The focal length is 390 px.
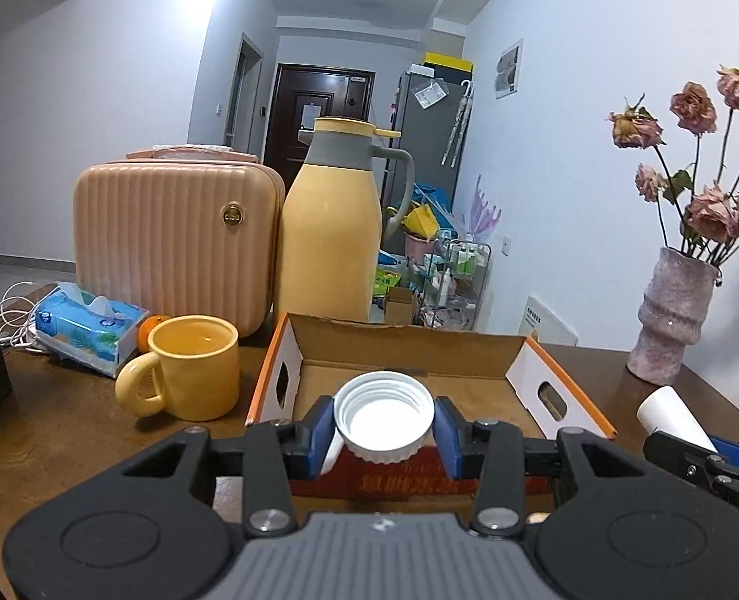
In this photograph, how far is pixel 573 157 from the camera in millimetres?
1294

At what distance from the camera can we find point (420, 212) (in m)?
2.670

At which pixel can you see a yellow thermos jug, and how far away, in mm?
(331, 223), 473 mm

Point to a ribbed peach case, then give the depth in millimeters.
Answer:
[172, 244], 456 millimeters

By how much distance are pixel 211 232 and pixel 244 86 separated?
3.909 m

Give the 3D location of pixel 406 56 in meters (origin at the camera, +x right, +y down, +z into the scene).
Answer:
(0.414, -2.925, 4.015)

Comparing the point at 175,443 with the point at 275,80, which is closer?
the point at 175,443

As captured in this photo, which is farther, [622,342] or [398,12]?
[398,12]

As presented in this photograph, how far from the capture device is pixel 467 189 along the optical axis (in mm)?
2655

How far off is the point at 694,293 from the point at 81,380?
0.900m

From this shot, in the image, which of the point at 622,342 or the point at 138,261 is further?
the point at 622,342

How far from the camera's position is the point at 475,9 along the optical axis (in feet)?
8.453

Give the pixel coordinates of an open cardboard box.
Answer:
(560, 373)

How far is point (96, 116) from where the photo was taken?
216.8 cm

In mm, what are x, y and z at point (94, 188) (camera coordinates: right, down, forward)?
(-371, -152, 416)

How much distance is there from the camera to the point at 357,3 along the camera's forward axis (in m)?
3.163

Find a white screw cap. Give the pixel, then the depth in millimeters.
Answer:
(383, 415), 148 millimeters

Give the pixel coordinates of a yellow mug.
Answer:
[193, 367]

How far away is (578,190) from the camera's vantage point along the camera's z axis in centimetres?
126.7

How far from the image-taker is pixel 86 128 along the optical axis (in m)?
2.187

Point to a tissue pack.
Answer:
(89,327)

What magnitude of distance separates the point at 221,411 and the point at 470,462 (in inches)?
13.11

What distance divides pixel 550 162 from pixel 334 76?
140.09 inches
